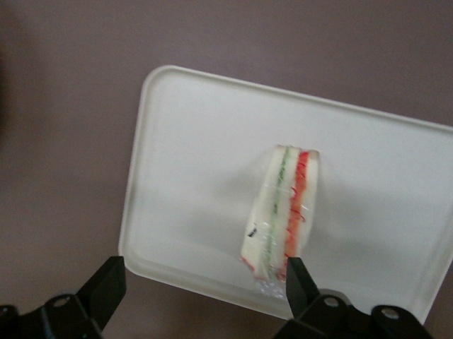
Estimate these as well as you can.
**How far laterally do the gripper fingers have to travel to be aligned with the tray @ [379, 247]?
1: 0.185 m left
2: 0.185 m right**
2

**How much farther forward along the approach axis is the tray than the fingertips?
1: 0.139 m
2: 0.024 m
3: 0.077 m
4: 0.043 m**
1

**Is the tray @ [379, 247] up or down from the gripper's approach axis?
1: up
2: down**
2

